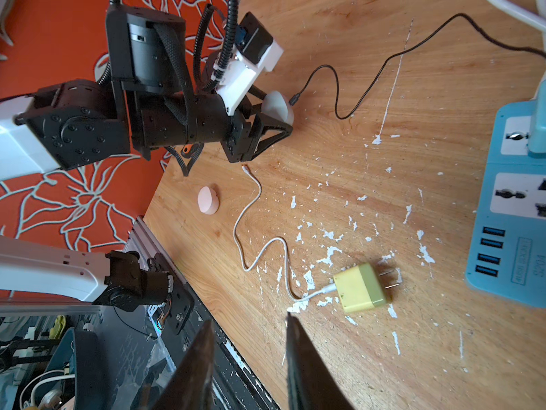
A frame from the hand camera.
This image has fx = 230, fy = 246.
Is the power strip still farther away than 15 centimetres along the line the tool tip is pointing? no
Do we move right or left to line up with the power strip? right
